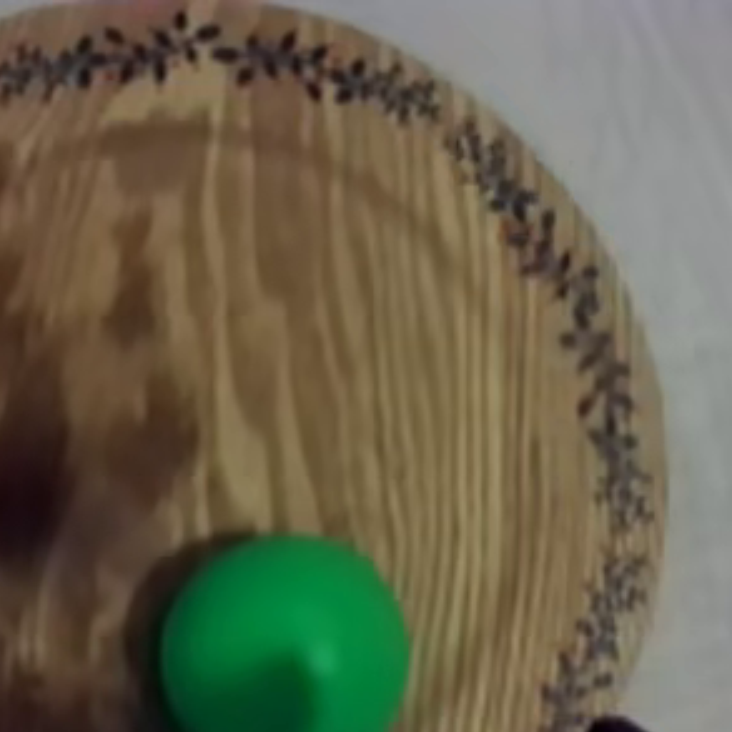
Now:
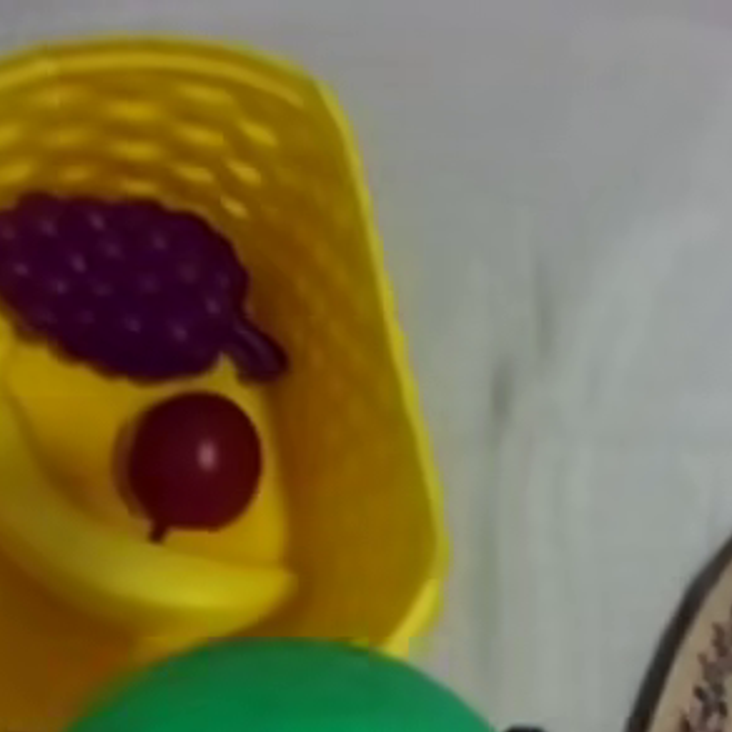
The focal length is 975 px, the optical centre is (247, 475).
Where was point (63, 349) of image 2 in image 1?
out of view
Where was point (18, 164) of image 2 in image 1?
out of view
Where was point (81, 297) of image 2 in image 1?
out of view
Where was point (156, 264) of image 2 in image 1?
out of view
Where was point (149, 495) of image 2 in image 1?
out of view
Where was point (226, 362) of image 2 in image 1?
out of view
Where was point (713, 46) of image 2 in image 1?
out of view
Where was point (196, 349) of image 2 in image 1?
out of view
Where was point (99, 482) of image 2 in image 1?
out of view
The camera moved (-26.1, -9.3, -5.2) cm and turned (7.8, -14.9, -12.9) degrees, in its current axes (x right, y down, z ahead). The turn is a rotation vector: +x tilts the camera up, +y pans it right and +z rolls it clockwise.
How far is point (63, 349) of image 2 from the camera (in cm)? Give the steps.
In image 1: out of view, so can't triangulate
Depth by eye ≈ 39.5 cm
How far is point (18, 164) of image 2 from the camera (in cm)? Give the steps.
In image 1: out of view, so can't triangulate
Depth by eye ≈ 36.5 cm
